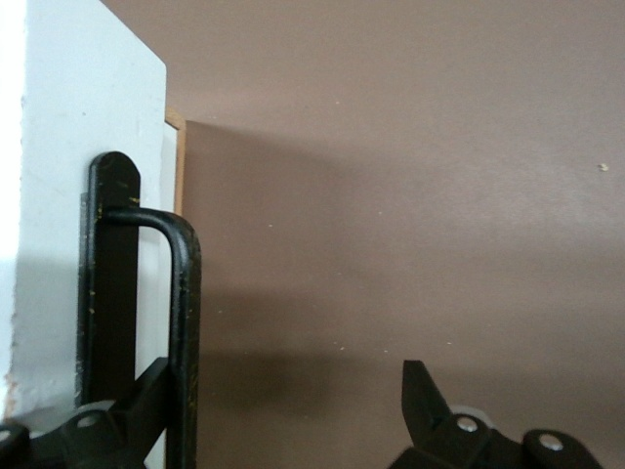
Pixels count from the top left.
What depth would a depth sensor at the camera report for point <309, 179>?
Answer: ~11.4 inches
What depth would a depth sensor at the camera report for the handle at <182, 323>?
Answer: ~5.4 inches
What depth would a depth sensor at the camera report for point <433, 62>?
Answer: ~11.1 inches
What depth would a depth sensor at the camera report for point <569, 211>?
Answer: ~10.5 inches
